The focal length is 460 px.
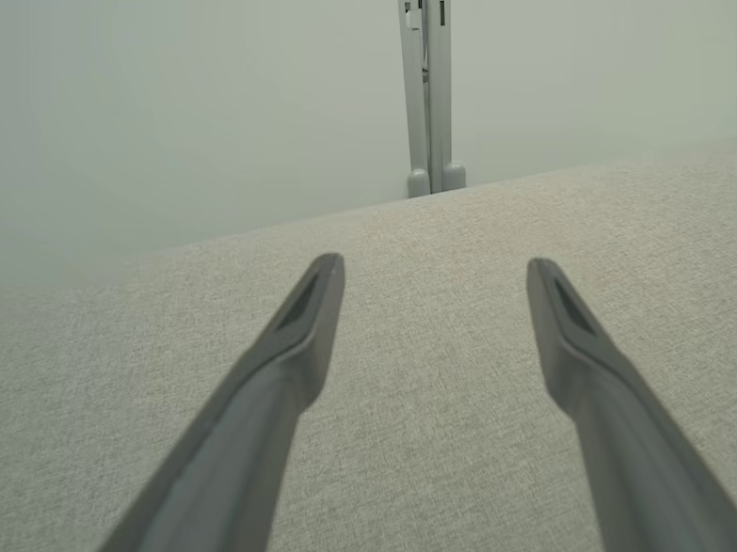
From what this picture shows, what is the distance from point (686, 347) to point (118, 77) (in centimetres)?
71.2

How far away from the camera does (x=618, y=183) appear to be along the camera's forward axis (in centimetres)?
40.3

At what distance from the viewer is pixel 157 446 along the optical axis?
0.742 feet

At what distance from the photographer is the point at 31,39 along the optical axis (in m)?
0.58

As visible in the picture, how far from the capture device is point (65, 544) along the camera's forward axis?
19.6 cm

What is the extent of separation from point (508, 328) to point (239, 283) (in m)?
0.19

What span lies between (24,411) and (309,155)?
559 mm

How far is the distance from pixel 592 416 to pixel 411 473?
0.14 m

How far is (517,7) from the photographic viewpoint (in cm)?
67.5

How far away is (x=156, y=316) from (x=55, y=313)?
79 mm

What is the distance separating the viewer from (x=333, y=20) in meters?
0.64

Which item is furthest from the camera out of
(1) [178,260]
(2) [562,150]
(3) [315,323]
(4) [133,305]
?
(2) [562,150]

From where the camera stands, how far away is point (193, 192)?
73.6cm

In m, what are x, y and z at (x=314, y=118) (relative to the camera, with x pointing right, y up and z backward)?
(-0.082, 0.246, -0.711)

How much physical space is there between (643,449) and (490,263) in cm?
25.4

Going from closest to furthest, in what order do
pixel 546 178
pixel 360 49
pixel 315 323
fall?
pixel 315 323, pixel 546 178, pixel 360 49

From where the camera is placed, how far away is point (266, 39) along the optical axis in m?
0.64

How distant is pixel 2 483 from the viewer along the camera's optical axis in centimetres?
22.3

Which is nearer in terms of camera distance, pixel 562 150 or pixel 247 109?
pixel 247 109

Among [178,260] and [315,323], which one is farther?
[178,260]

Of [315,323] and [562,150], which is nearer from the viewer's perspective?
[315,323]

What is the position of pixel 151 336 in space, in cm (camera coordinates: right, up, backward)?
(-13.0, -3.6, -29.4)

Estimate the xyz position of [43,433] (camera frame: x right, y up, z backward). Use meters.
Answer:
(-0.158, -0.077, -0.243)
